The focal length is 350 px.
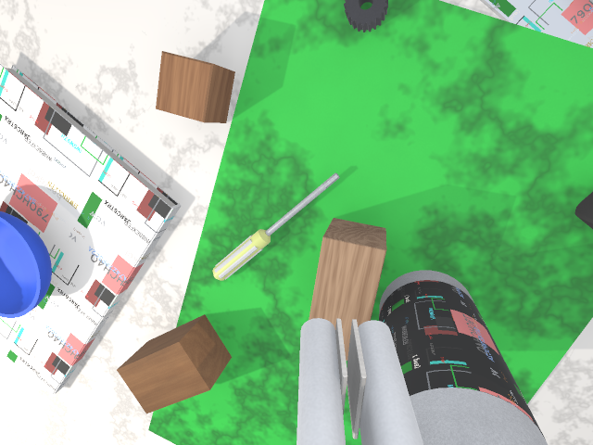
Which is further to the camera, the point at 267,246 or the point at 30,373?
the point at 30,373

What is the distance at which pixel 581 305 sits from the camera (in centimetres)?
19.8

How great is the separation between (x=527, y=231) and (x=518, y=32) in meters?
0.103

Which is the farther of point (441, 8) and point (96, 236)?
point (96, 236)

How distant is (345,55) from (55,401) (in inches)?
15.37

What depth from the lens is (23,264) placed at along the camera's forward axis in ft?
0.893

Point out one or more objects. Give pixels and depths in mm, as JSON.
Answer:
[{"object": "block", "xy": [348, 273], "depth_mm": 182}, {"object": "cube", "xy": [194, 88], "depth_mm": 188}, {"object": "screwdriver", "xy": [262, 237], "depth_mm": 221}, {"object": "gear", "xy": [367, 16], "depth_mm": 173}, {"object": "bottle", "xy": [453, 365], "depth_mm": 128}, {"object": "book", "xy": [75, 223], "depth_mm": 255}]

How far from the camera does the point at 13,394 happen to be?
13.44 inches

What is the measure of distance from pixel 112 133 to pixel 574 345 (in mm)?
322

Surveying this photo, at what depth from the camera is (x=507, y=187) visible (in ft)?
0.627

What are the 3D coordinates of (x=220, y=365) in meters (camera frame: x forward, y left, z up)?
(0.251, 0.054, -0.103)

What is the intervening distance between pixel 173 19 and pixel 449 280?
0.743 ft

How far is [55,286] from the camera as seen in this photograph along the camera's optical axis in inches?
10.86

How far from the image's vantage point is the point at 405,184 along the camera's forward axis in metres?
0.203

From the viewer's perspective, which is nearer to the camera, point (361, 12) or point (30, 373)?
point (361, 12)

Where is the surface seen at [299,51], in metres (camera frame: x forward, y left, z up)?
(0.198, -0.002, 0.097)

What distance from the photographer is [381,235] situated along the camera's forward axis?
0.197m

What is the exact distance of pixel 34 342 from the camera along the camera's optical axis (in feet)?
0.979
